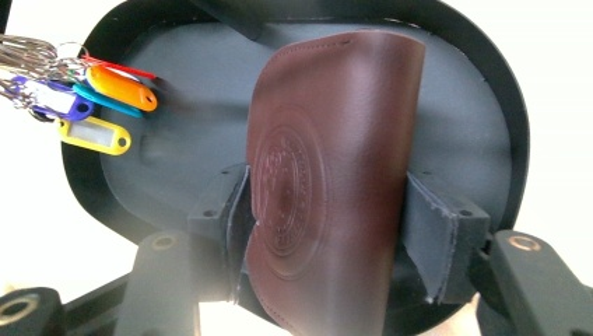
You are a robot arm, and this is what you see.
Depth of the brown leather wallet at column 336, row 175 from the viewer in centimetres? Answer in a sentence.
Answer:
It's 7.8 cm away.
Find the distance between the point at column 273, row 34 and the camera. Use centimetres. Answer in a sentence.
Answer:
That's 17.7 cm.
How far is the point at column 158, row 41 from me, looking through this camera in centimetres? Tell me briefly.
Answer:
About 22.7 cm.
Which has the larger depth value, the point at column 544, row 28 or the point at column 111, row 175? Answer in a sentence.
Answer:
My answer is the point at column 111, row 175.
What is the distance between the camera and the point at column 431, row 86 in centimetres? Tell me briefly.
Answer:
Around 13.5 cm.
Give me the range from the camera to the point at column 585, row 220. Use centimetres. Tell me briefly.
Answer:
11.0 cm, roughly.
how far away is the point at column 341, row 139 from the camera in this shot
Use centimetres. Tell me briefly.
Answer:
Maybe 7.6 cm.
